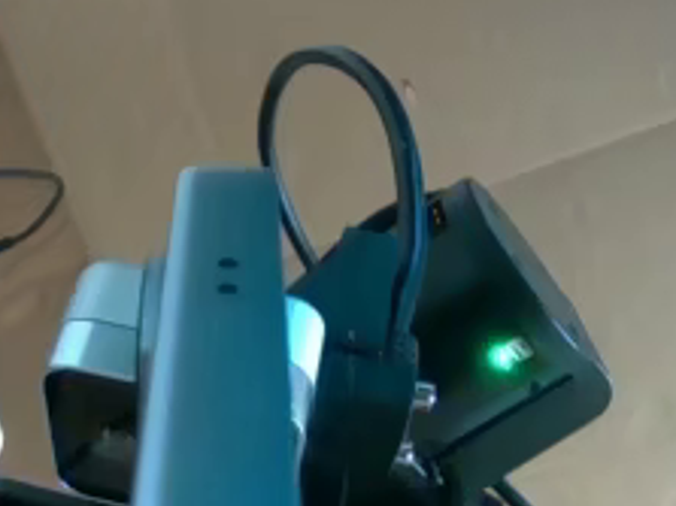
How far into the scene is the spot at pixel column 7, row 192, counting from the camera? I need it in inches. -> 33.7
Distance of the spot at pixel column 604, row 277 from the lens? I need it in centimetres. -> 97.0
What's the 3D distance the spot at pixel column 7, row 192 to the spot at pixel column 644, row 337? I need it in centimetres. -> 60.5
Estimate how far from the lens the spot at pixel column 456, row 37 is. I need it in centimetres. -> 94.1
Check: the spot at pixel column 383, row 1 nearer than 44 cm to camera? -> no
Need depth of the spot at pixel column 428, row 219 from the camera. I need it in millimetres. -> 258
